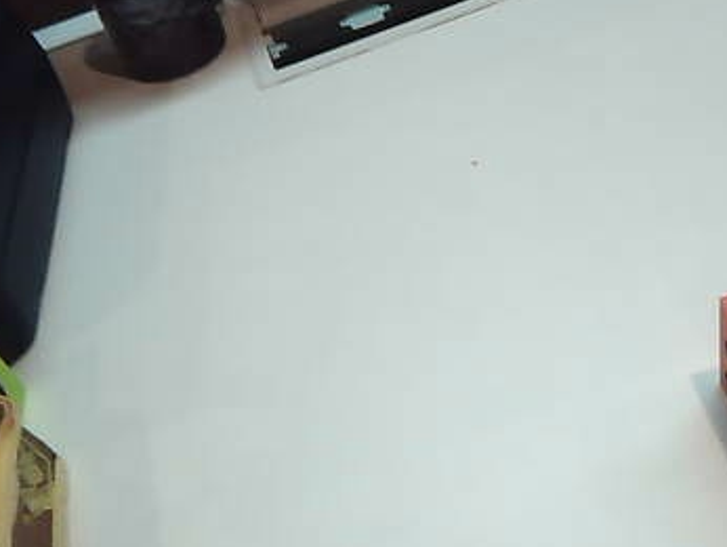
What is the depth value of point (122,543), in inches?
16.1
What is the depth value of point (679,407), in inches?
14.8
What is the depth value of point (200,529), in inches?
15.8
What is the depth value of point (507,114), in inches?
21.6
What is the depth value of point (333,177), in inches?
21.8
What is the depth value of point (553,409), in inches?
15.4
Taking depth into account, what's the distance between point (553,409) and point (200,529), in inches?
6.2
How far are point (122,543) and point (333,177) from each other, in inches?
9.4
